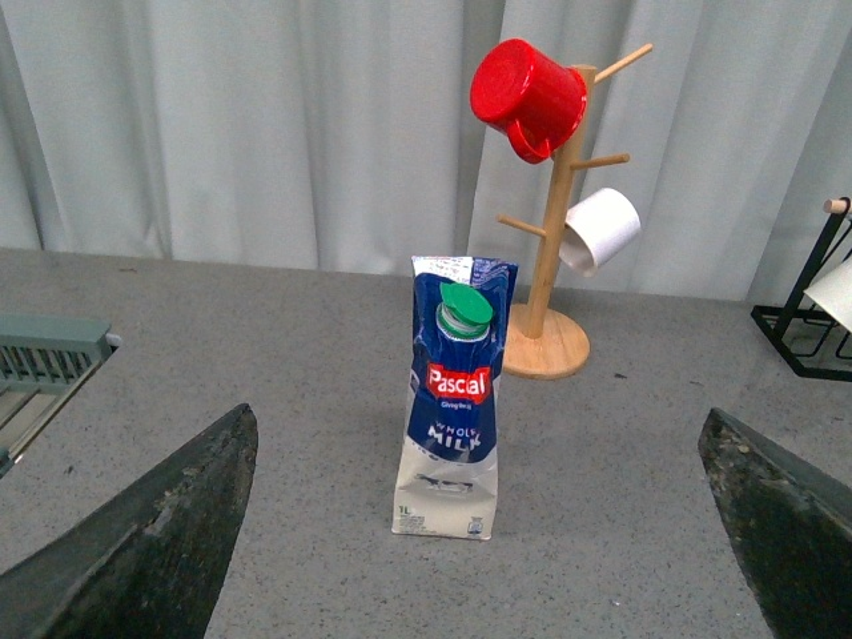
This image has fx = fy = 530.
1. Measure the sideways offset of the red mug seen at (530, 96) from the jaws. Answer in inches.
Maybe 2.8 in right.
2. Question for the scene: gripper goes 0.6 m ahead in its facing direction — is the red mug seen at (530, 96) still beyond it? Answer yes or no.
No
